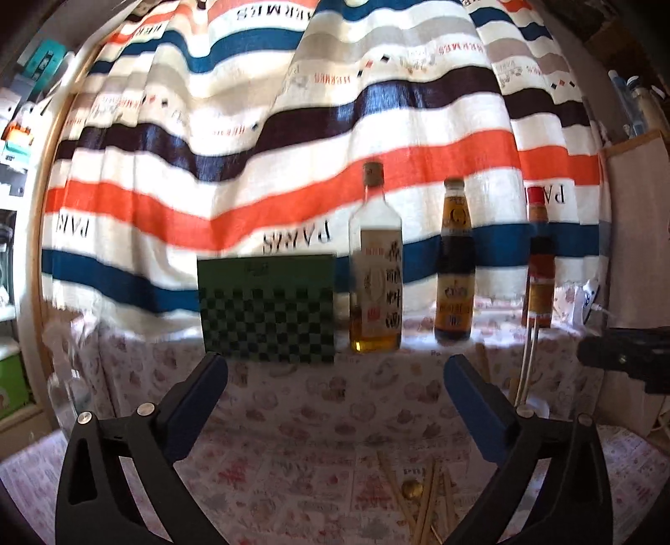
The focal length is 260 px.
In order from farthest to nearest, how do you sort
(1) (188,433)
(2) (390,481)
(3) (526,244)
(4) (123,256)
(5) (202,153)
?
(5) (202,153) > (4) (123,256) > (3) (526,244) > (2) (390,481) > (1) (188,433)

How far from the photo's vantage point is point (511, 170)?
27.6 centimetres

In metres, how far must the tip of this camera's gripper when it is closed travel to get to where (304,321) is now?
0.166

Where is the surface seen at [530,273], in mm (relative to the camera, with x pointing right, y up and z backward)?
(339, 11, -347)

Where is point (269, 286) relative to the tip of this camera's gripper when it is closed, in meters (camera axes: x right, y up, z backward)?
(-0.073, 0.027, -0.159)

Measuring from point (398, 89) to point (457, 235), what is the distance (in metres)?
0.253

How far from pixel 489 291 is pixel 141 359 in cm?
57.1

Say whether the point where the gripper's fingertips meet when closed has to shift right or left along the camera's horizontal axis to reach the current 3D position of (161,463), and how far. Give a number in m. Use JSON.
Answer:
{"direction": "left", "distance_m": 0.043}

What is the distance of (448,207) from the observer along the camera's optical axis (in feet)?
1.116

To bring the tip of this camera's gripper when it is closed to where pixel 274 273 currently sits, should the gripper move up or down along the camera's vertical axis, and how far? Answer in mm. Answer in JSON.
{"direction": "up", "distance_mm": 42}

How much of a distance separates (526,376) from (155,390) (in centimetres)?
57.3

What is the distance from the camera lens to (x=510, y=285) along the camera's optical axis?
29.7 cm

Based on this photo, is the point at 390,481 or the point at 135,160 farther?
the point at 135,160

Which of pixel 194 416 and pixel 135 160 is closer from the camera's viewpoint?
pixel 194 416

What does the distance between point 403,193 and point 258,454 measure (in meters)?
0.428

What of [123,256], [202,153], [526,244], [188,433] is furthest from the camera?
[202,153]

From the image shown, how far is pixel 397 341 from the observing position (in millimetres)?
338

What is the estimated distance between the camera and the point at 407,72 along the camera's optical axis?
318 mm

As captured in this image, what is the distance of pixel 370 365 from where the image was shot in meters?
0.314

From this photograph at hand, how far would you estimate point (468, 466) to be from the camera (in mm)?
222

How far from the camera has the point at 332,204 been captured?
384mm

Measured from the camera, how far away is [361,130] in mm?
344

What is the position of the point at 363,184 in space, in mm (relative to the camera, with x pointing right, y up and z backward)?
(41, 131, -333)

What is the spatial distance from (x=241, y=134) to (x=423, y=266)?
15.42 inches

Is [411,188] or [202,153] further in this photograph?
[202,153]

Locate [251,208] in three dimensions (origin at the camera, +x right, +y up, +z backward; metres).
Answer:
(-0.123, 0.107, -0.363)

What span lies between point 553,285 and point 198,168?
0.664 m
